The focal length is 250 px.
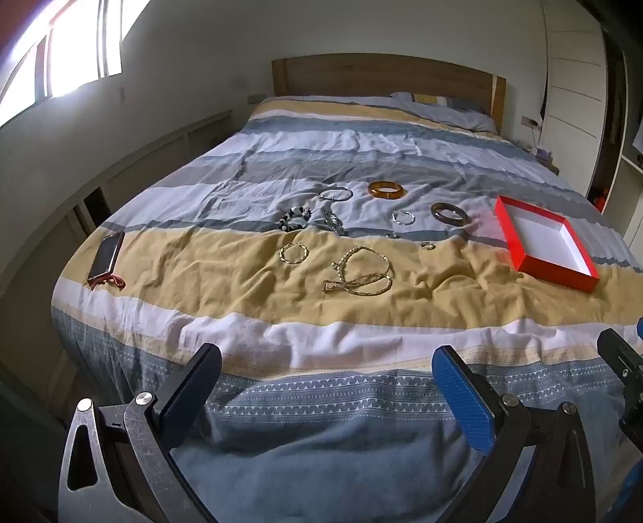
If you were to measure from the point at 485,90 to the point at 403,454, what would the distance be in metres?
2.242

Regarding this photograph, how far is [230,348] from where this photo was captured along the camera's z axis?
241mm

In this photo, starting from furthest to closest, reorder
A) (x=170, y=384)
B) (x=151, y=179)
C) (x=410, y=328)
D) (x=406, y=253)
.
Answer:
(x=151, y=179) > (x=406, y=253) > (x=410, y=328) > (x=170, y=384)

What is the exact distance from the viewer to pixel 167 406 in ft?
0.202

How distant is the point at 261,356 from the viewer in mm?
242

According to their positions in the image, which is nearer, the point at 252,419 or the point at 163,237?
the point at 252,419

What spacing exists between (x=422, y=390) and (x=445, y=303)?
0.379 feet

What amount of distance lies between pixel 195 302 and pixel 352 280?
21.4cm

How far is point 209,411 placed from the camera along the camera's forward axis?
0.657 ft

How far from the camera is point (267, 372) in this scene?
23.8cm

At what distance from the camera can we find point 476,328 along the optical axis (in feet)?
0.757

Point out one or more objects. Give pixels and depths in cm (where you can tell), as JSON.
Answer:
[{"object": "wooden headboard", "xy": [386, 75], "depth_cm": 136.3}, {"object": "empty red box", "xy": [519, 254], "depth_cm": 30.6}, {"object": "gold hoop", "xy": [294, 254]}, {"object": "dark bangle", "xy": [449, 213]}, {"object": "amber bangle", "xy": [387, 190]}, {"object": "striped bedspread", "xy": [241, 306], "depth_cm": 28.7}]

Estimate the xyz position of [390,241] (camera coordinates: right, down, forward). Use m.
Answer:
(0.095, -0.047, 0.359)

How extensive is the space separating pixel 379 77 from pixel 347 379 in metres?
1.989

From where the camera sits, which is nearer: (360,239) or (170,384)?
(170,384)

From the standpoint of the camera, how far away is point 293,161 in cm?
63.4

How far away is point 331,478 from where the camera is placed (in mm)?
149

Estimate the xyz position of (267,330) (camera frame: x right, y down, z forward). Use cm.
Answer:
(-6.5, 6.3, 26.5)
